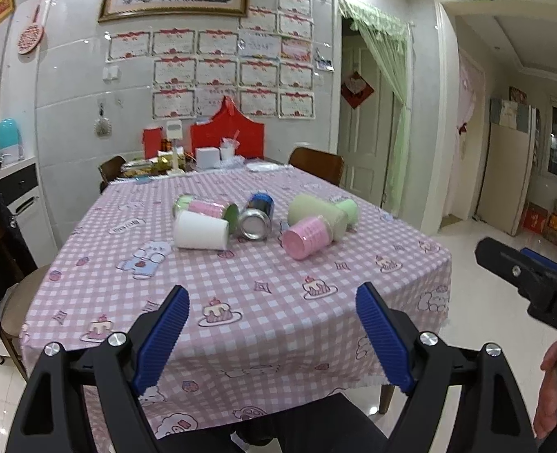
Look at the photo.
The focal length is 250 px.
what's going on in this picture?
a gripper reaches toward a table with a checked cloth and several colored cups on it, in a room with papers stuck on the wall.
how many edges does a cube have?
a cube has 12 edges.
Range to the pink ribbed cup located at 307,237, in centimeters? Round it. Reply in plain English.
Looks like 40 cm.
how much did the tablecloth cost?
can't tell from the photo
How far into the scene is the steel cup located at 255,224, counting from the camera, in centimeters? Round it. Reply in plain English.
46 cm or so.
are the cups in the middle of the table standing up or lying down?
mostly lying on their sides
